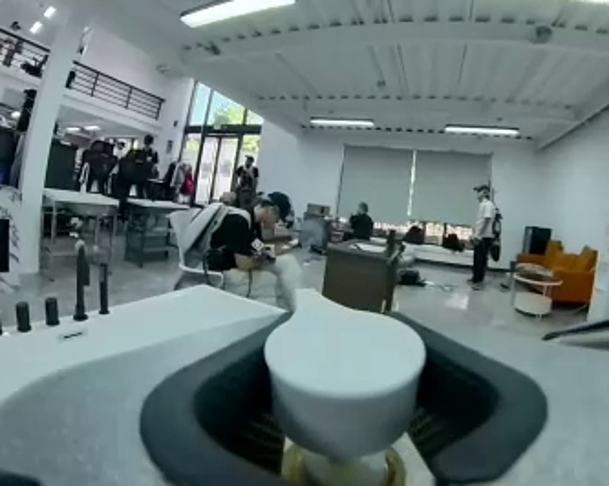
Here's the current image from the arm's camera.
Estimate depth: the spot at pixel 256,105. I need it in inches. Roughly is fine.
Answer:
It's about 184 inches away.
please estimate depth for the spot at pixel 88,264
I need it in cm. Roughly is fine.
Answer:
About 283 centimetres.
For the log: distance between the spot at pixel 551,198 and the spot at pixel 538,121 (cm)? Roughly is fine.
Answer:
Roughly 178 centimetres.
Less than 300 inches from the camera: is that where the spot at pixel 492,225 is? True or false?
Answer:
True.
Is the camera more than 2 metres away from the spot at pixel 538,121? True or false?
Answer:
True.
